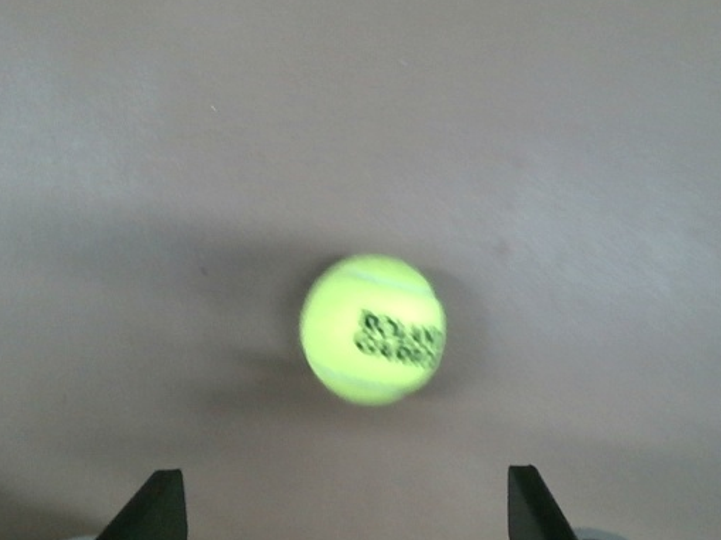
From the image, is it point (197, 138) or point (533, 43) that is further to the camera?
point (197, 138)

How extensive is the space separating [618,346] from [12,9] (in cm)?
37.6

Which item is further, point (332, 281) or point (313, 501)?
point (313, 501)

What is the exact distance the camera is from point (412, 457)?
0.29m

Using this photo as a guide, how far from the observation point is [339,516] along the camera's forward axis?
0.984 ft

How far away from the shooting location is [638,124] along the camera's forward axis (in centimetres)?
27.6

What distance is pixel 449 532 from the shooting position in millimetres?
294

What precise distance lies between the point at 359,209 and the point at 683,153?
0.17m

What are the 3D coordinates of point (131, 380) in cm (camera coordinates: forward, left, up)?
(31.0, 12.8, -6.2)

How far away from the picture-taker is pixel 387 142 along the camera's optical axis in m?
0.29

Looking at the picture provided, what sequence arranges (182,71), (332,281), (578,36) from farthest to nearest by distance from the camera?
1. (182,71)
2. (578,36)
3. (332,281)

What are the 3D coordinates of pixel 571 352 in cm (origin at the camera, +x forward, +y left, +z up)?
(28.4, -11.1, -4.3)

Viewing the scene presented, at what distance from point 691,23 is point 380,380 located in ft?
0.78

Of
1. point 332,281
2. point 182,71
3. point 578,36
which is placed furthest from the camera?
point 182,71

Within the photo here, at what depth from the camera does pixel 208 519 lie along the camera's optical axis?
308 mm

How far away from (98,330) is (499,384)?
0.22 metres

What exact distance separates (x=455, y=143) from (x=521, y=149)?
3.5 cm

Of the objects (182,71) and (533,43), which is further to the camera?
(182,71)

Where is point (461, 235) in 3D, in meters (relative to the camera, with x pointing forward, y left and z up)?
(0.288, -0.053, 0.018)

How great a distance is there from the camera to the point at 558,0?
27.8cm

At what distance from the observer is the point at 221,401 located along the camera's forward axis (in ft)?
1.00

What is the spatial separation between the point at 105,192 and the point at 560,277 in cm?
25.1

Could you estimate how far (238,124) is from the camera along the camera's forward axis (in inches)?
11.75
